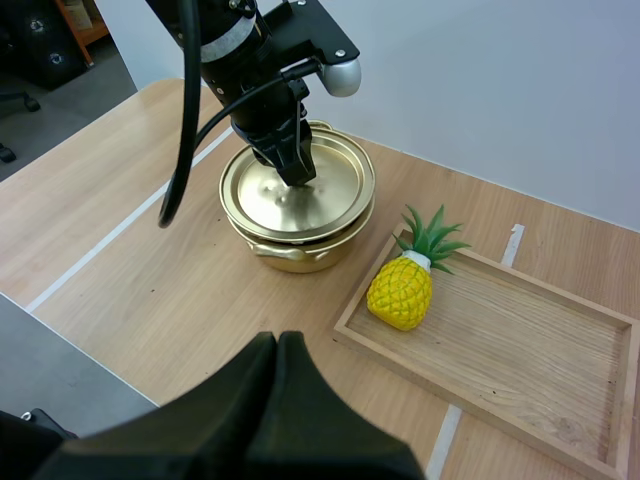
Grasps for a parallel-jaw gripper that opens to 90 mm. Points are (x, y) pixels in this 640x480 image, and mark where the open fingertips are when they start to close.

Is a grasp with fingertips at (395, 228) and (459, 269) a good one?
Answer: Yes

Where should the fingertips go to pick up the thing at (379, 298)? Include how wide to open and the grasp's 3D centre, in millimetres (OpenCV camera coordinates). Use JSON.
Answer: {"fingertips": [[383, 249], [447, 284]], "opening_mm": 76, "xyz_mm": [96, 25, 410]}

